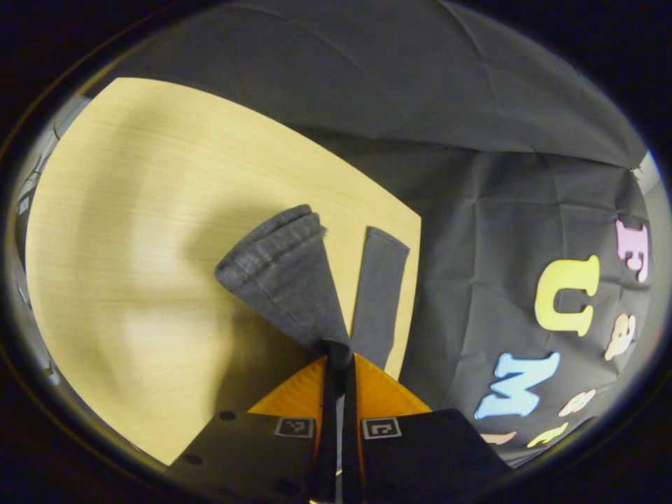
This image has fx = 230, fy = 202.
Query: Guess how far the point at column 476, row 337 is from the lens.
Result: 0.746m
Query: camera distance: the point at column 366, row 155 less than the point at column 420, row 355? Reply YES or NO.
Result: NO
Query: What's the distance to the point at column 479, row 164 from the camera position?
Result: 0.897m
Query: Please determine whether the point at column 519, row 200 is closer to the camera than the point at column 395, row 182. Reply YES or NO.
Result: YES
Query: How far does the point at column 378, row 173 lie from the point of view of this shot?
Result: 1.209m
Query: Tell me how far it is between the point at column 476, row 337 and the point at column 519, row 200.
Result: 0.731m
